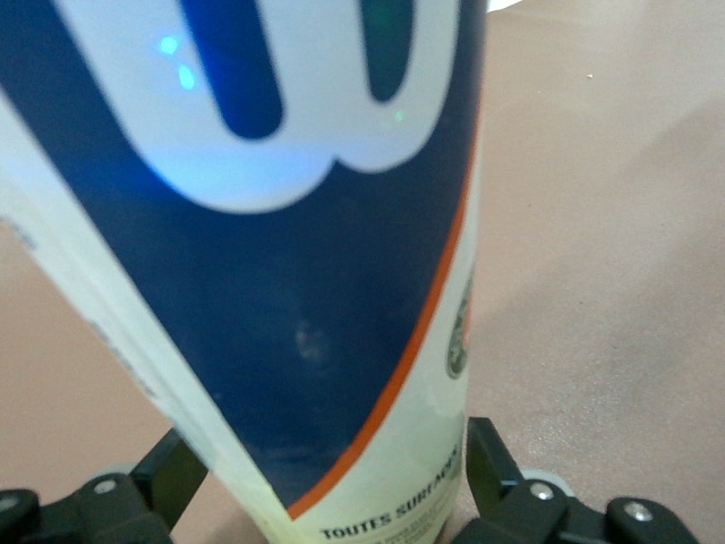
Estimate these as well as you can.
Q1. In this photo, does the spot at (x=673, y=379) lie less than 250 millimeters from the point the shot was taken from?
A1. yes

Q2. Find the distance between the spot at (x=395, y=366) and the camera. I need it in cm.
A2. 6.8 centimeters

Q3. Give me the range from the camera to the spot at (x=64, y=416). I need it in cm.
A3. 21.8 centimeters

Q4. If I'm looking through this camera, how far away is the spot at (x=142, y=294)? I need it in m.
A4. 0.049 meters

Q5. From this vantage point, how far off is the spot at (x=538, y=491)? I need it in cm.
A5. 10.4 centimeters

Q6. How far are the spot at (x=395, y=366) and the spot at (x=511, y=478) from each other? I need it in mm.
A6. 69 millimeters

